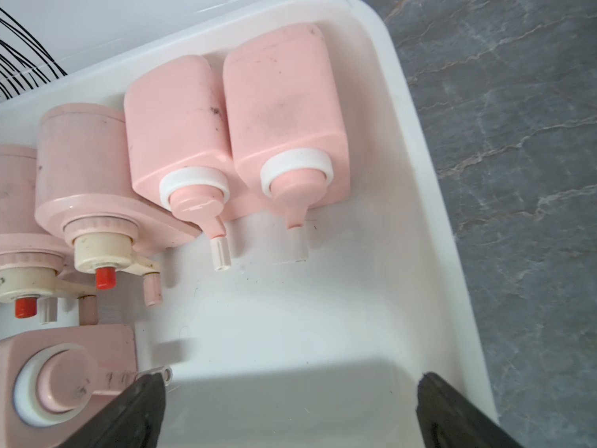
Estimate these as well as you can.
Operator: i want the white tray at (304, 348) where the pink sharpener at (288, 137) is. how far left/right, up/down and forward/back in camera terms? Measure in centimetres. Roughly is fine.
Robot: left 1, up 11, back 5
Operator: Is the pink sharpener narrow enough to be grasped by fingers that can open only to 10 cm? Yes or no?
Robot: yes
